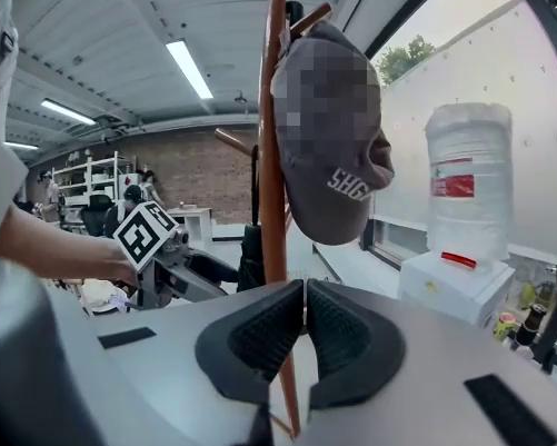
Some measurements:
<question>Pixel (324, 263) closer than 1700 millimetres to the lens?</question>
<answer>no</answer>
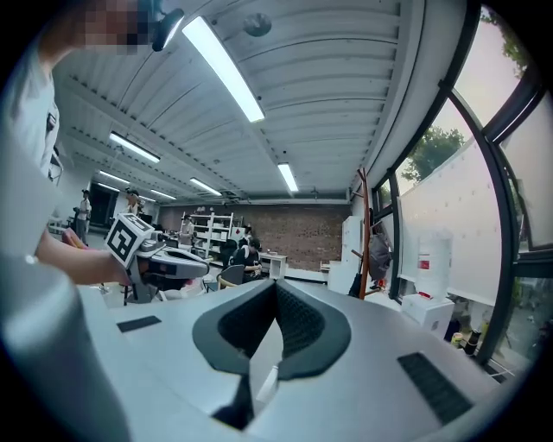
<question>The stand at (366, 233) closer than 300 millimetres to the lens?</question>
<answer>no</answer>
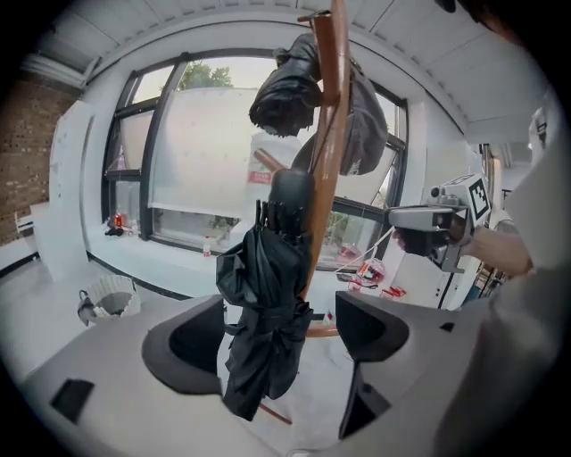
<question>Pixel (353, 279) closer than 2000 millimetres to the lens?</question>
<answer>yes</answer>
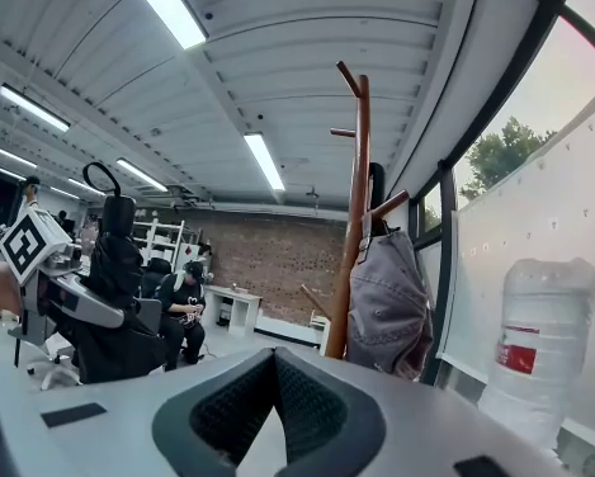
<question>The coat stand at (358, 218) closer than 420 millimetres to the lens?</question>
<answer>yes</answer>
